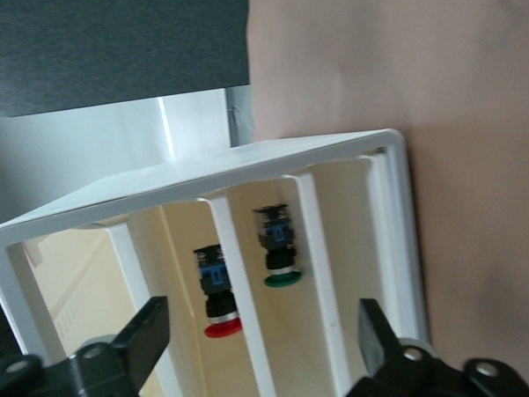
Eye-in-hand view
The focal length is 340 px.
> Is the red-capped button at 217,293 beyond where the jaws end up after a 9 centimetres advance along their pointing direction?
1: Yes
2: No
1
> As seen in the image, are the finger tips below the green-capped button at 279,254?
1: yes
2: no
1
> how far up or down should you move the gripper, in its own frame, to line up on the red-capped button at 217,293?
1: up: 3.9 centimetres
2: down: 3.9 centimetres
2
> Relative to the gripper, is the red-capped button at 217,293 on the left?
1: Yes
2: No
1
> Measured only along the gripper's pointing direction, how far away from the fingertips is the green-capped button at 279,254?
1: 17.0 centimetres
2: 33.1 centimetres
1
